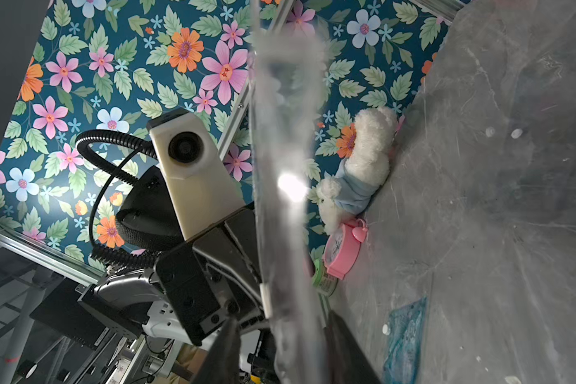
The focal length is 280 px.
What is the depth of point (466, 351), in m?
0.288
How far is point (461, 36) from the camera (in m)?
0.582
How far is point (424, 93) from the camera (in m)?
0.631
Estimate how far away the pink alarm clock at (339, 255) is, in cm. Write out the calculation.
Physical span: about 11.4 cm
Edges: (331, 274), (353, 225)
Span in pixels = sqrt((353 - 331)^2 + (274 - 225)^2) = 54 px
Distance = focal length * physical span / span in pixels = 280 * 11.4 / 54 = 59.1 cm
